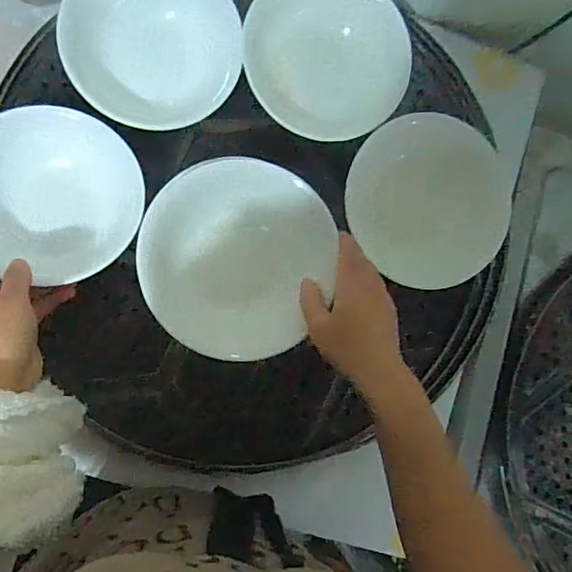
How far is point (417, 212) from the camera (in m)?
0.506
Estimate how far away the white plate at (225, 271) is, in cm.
45.0
